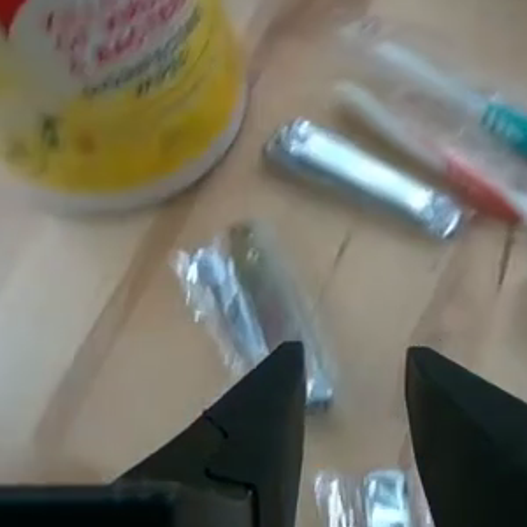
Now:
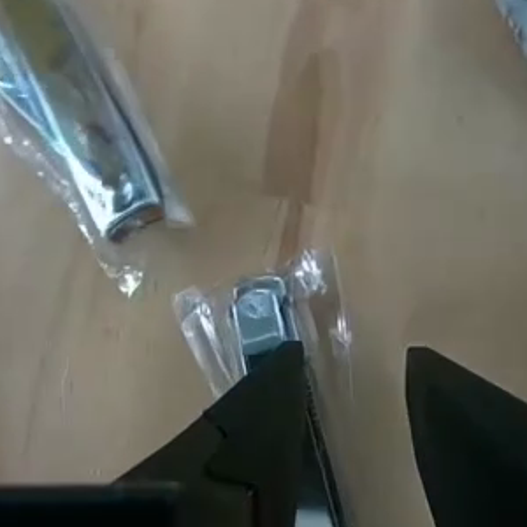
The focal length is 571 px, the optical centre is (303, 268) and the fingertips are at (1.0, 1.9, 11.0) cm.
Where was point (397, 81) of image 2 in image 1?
[490, 355]
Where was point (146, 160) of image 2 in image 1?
[322, 370]
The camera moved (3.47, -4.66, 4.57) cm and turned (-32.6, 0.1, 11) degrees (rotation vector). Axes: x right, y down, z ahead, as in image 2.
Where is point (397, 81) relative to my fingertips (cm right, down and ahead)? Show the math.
Match in image 1: (490, 355)
Lens distortion: small
Without the rotation = (490, 355) rotated by (32.6, -0.1, -11) degrees = (488, -27)
Shift in y = -27 − 81 = -108 px
Pixels from centre = -27 − 268 = -295 px
Depth = (focal length × move down − pixels from centre × move ahead) / shift = (571 × (-4.66) − (-295) × 4.57) / (-108) = (-2660.86 − (-1348.15)) / (-108) = -1312.71 / (-108) = 12.2 cm
Right of the camera = (x − centre x) × depth / focal length = (397 − 303) × 12.2 / 571 = 2.0 cm
Down from the camera = (y − centre y) × depth / focal length = (81 − 268) × 12.2 / 571 = -4.0 cm
Offset = (right, down, depth) − fingertips = (2.0, -4.0, 12.2) − (1.0, 1.9, 11.0) = (1.0, -5.9, 1.2) cm
If I closed now, would that point be between the fingertips? no
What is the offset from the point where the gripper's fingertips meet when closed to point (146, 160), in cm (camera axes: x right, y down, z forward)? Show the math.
Match in image 1: (322, 370)
Lens distortion: small
Without the rotation = (322, 370) rotated by (32.6, -0.1, -11) degrees = (309, 28)
Shift in x = 309 − 146 = 163 px
Pixels from centre = 309 − 303 = 6 px
Depth = (focal length × move right − pixels from centre × move ahead) / shift = (571 × 3.47 − 6 × 4.57) / 163 = (1981.37 − 27.42) / 163 = 1953.95 / 163 = 12.0 cm
Right of the camera = (x − centre x) × depth / focal length = (146 − 303) × 12.0 / 571 = -3.3 cm
Down from the camera = (y − centre y) × depth / focal length = (160 − 268) × 12.0 / 571 = -2.3 cm
Offset = (right, down, depth) − fingertips = (-3.3, -2.3, 12.0) − (1.0, 1.9, 11.0) = (-4.3, -4.2, 1.0) cm
If I closed now, would that point be between the fingertips? no
